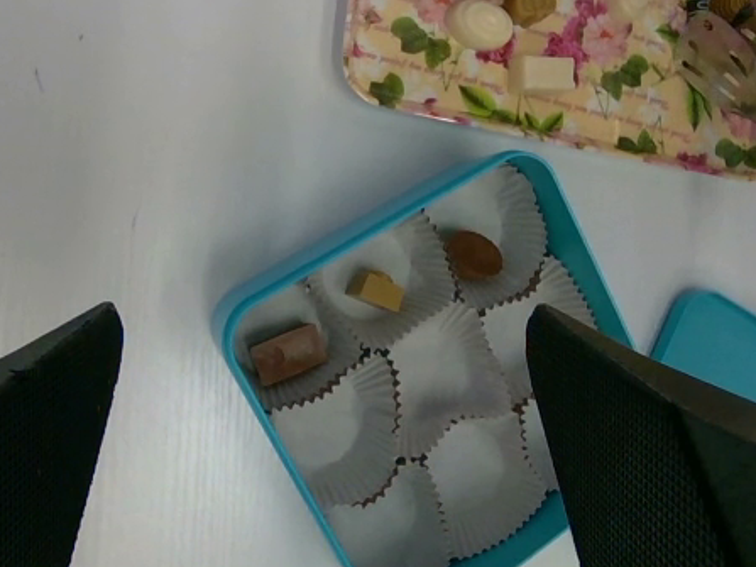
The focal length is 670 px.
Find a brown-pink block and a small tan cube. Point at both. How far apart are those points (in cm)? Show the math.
Brown-pink block: at (288, 351), depth: about 32.8 cm
Small tan cube: at (381, 288), depth: about 34.1 cm
Gap in the image plane: about 5.6 cm
Depth gap = 34.1 - 32.8 = 1.3 cm
Distance = sqrt(gap in the image plane^2 + depth gap^2) = sqrt(5.6^2 + 1.3^2) = 5.7 cm
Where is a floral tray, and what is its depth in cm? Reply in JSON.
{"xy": [577, 38], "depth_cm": 39.2}
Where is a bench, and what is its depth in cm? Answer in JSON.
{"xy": [49, 88], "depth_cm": 31.7}
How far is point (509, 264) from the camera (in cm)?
36.7
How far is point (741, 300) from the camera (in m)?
0.431
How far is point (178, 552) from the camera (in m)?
0.334
